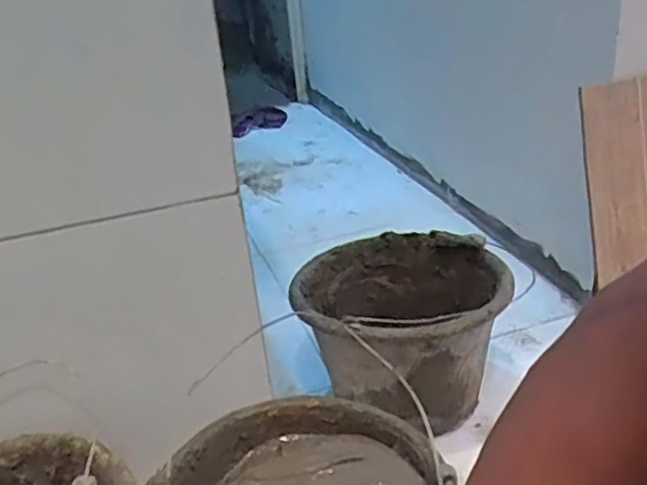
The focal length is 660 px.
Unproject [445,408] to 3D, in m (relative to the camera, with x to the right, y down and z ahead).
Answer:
(0.154, 0.210, 0.828)

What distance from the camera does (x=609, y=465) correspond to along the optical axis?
25.8 cm

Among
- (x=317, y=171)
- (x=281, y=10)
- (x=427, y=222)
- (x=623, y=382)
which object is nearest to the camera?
(x=623, y=382)

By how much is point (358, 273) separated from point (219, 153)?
0.376m

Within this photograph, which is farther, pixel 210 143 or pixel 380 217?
pixel 380 217

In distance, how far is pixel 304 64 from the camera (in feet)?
8.280

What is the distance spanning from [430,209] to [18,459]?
3.711ft

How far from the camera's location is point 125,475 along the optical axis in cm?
58.7

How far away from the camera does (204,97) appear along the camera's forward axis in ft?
2.107

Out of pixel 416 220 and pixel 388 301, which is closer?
pixel 388 301

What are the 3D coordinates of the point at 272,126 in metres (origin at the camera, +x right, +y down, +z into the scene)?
(-0.185, -0.425, 2.423)

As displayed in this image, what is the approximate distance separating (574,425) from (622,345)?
0.038 m

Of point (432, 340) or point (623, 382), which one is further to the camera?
point (432, 340)

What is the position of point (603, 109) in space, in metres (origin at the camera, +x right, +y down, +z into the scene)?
(0.382, -0.182, 0.887)

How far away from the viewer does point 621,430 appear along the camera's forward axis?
255 mm

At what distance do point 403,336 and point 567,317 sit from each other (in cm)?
46.6

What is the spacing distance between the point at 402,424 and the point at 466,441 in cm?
28.2

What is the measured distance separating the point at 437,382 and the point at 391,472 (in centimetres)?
25.2

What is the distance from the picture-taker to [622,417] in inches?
10.02

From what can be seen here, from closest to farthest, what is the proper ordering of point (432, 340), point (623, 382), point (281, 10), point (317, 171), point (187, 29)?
point (623, 382) → point (187, 29) → point (432, 340) → point (317, 171) → point (281, 10)

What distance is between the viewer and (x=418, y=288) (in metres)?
0.981

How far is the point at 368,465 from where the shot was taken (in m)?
0.568

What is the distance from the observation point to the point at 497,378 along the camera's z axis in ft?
3.193
